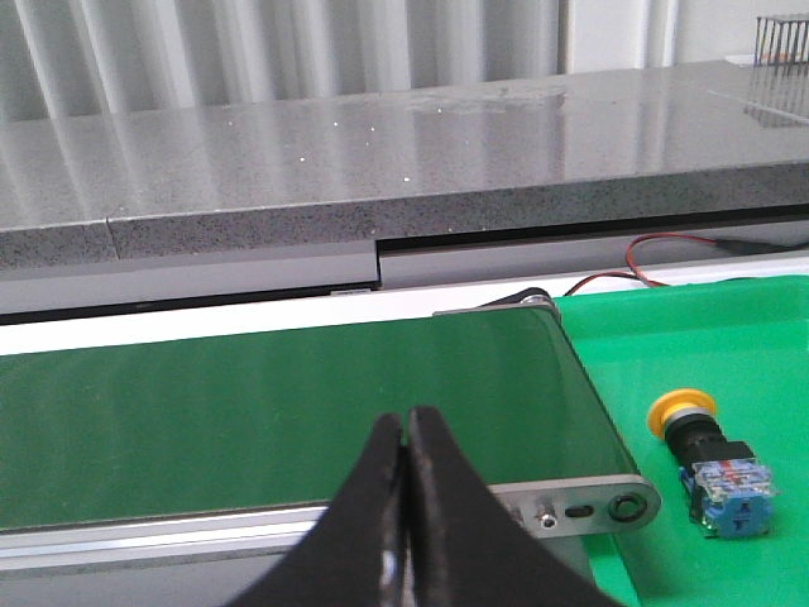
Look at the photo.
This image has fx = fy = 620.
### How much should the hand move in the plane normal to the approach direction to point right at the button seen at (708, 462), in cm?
13.3 centimeters right / 9.7 centimeters down

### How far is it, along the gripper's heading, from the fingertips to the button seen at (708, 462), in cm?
roughly 13.1 centimeters

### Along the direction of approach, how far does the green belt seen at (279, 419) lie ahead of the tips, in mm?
roughly 146 millimeters

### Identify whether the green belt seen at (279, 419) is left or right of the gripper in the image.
left

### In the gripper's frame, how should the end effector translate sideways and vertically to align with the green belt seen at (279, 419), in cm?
5.8 centimeters left / 8.3 centimeters down

